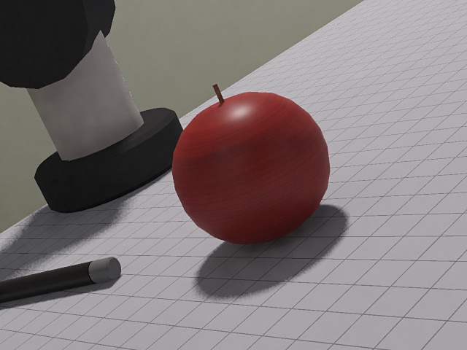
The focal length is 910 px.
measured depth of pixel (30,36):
663mm.
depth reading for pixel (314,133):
464mm.
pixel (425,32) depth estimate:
781mm.
